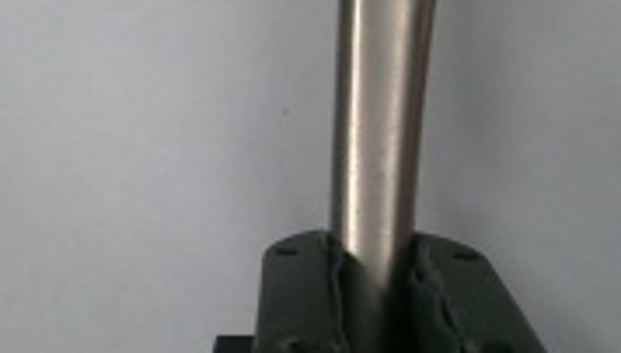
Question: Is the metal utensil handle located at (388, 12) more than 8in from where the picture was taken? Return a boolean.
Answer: false

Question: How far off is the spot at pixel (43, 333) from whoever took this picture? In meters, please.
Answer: 0.126

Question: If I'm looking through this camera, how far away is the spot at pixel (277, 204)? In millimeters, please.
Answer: 129

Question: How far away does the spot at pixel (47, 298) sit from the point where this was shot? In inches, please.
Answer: 5.0

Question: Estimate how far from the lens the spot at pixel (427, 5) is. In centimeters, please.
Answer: 8.8

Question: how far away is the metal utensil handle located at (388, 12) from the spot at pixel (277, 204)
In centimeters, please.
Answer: 5.1

